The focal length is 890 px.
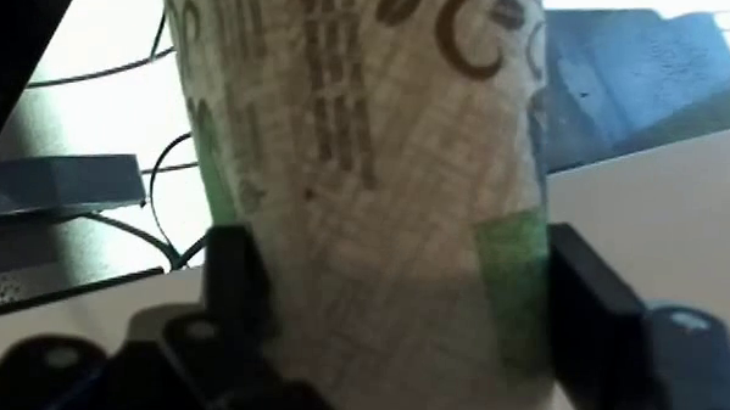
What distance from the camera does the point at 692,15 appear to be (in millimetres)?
2046

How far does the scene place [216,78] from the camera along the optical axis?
5.56 inches

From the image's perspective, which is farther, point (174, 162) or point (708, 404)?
point (174, 162)

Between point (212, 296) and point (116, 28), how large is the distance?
4.042 feet

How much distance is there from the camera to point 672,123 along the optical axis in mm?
1876

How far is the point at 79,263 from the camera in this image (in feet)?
3.919

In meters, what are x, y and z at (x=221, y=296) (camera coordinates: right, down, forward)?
(-0.022, 0.014, 0.136)

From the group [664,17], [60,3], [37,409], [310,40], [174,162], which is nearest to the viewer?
[37,409]

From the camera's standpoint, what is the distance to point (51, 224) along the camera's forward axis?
3.867ft

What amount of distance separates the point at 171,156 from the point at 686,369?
121.5cm

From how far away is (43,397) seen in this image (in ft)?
0.341

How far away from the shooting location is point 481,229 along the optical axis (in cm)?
14.3

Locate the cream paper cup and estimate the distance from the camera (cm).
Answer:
(360, 86), 13.4 cm

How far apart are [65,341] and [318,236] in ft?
0.148

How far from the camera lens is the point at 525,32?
0.141 m

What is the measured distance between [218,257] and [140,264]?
1140 mm

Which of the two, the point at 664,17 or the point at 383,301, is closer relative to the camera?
the point at 383,301

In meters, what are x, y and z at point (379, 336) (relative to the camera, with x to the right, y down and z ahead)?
(0.002, 0.021, 0.144)
